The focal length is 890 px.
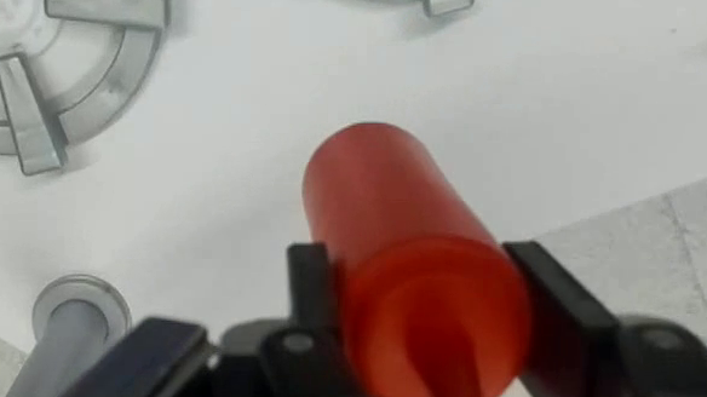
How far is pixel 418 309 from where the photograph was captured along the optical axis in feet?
0.48

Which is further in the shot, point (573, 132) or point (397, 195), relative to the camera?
point (573, 132)

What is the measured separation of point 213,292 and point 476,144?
5.09 inches

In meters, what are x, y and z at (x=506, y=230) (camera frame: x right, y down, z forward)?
(0.064, 0.014, 0.387)

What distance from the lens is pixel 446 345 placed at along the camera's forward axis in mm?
147

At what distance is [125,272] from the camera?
1.251ft

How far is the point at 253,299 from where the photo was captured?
15.30 inches

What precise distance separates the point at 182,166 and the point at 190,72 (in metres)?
0.04

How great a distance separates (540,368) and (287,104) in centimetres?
22.8

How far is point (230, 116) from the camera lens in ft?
1.20

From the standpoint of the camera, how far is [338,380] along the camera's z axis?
114 millimetres

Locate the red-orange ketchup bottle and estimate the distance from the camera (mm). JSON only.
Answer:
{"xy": [383, 193], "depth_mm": 176}

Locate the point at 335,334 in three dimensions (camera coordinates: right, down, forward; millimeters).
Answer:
(-3, 20, 130)

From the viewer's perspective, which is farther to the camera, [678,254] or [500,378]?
[678,254]

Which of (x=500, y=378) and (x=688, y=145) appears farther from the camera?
(x=688, y=145)

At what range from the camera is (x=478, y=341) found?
151mm

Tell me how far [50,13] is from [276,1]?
0.289 ft

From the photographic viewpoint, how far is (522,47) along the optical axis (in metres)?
0.36

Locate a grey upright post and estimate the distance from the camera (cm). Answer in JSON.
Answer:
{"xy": [45, 373], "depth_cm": 31.9}
